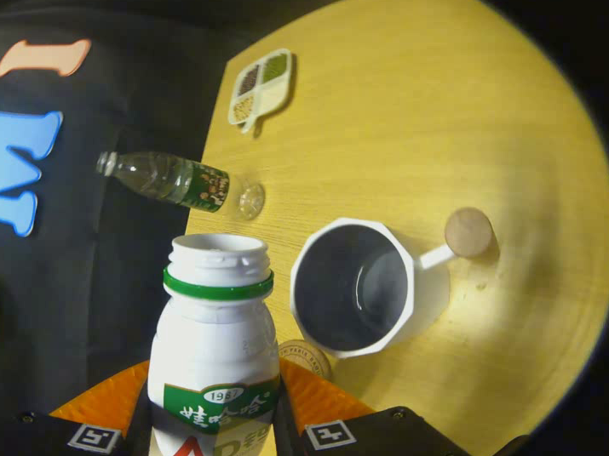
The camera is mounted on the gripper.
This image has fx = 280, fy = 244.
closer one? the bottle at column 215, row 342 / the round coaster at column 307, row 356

The bottle.

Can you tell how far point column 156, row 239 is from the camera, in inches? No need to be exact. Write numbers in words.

Twenty-three inches.

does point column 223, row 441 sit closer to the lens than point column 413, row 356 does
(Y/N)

Y.

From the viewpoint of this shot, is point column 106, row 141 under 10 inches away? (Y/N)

N.

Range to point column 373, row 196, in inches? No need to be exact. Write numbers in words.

Ten inches.

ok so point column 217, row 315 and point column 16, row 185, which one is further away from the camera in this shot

Point column 16, row 185.

